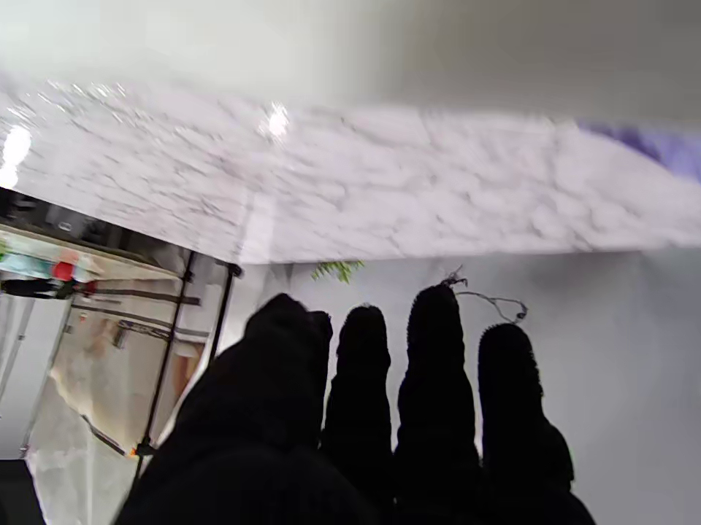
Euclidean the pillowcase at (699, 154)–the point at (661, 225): 0.11 m
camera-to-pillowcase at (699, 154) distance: 0.23 m
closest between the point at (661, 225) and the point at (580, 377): the point at (661, 225)
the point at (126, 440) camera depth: 1.27 m
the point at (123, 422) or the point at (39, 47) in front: the point at (39, 47)
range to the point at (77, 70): 0.27 m
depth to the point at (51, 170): 0.50 m
